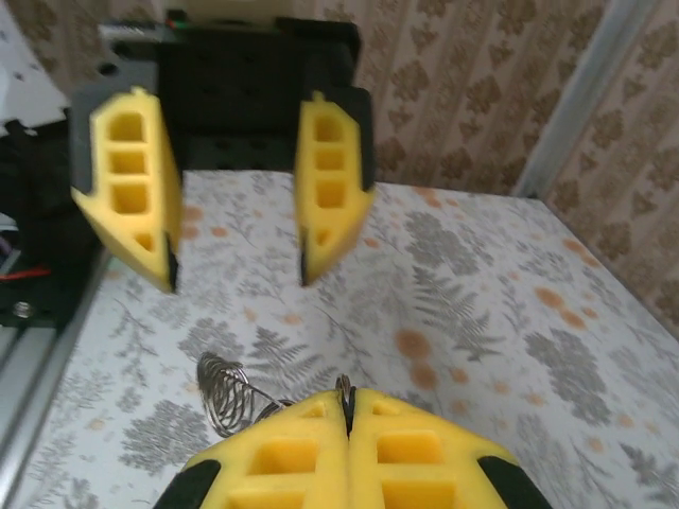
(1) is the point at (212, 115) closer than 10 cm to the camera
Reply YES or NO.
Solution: NO
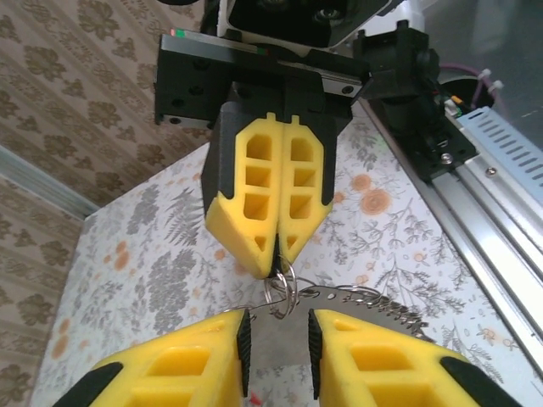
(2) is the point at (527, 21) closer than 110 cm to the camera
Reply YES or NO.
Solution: YES
